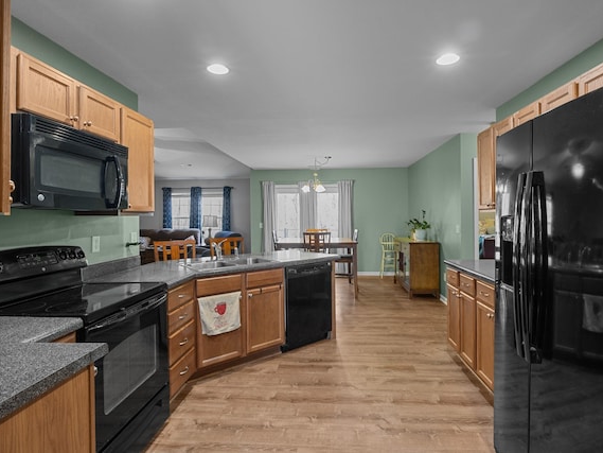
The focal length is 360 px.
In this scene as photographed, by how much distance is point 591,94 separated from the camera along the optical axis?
117 centimetres

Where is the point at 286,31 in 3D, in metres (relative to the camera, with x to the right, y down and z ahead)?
(-0.09, -1.24, 2.29)

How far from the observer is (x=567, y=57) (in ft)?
8.67

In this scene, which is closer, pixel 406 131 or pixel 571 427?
pixel 571 427

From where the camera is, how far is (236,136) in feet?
16.8

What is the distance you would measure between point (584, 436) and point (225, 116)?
156 inches

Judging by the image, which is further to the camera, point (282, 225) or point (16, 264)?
point (282, 225)

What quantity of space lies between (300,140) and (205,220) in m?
5.55

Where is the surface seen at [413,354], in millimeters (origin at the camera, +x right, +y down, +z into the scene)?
(1042, 1187, 3317)

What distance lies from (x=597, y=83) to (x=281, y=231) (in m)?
6.87

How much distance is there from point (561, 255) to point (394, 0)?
1.56 m

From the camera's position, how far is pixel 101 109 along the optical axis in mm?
2320

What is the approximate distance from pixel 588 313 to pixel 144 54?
9.62 feet

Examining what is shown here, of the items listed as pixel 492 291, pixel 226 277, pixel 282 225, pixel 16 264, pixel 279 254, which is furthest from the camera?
pixel 282 225

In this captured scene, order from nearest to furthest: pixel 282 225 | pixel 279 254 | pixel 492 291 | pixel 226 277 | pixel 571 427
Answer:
pixel 571 427 < pixel 492 291 < pixel 226 277 < pixel 279 254 < pixel 282 225

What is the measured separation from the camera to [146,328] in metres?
2.02

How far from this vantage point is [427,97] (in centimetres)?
349

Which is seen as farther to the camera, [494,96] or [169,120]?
[169,120]

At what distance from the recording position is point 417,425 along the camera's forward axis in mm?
2182

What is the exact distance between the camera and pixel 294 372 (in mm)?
2978

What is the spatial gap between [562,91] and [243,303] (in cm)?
276

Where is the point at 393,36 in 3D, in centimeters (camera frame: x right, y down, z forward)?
(60, -124, 235)

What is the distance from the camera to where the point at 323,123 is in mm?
4480
